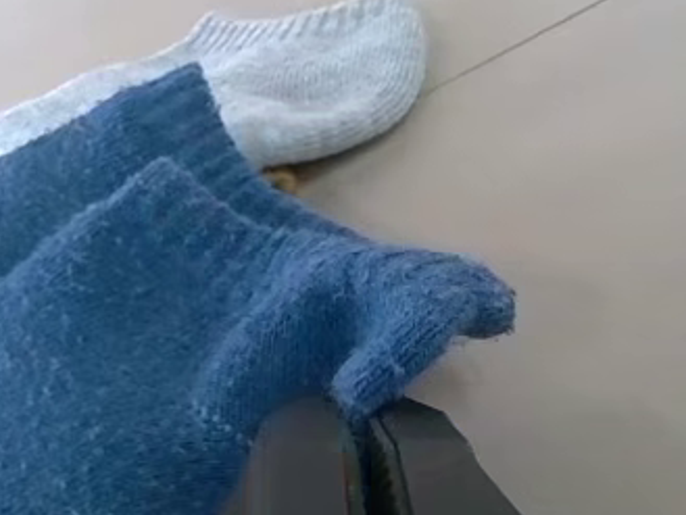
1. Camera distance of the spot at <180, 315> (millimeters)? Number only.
123
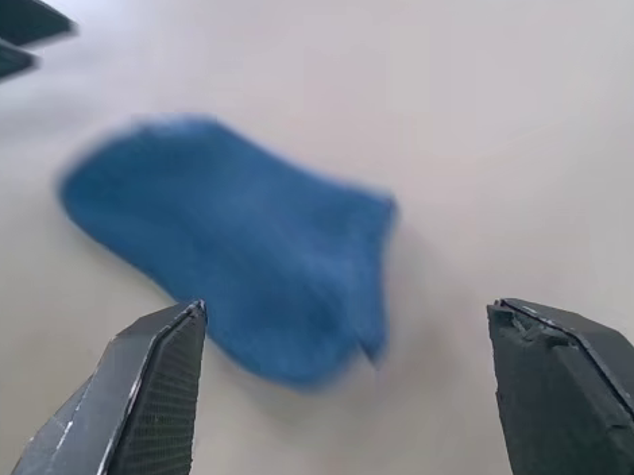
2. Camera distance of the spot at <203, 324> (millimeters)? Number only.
100
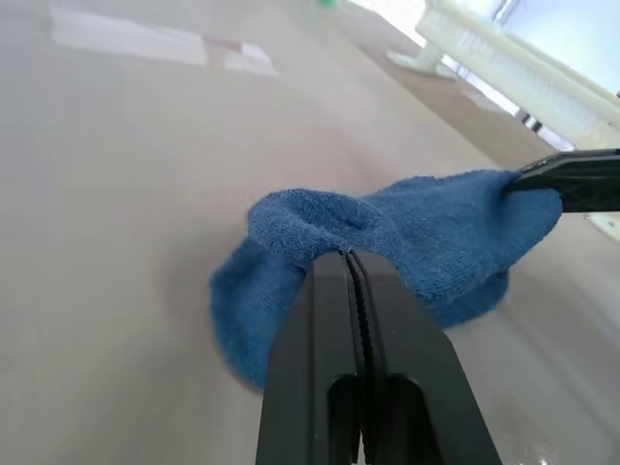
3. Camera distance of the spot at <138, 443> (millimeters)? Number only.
100
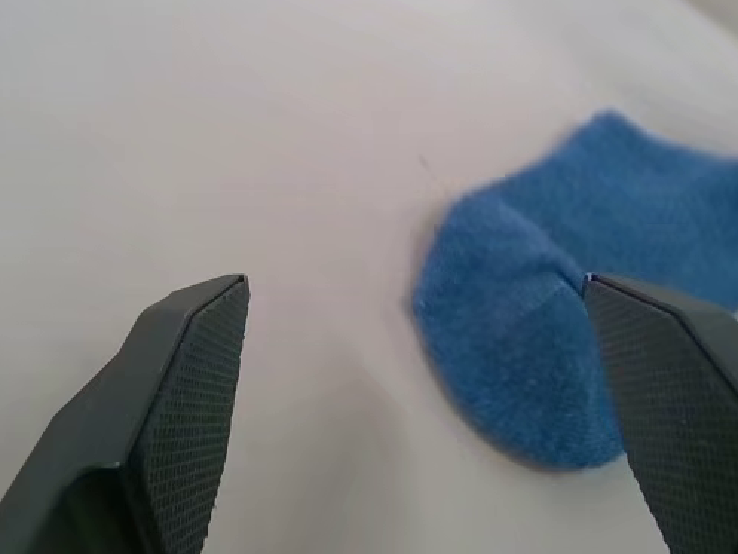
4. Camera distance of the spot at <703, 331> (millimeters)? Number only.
73
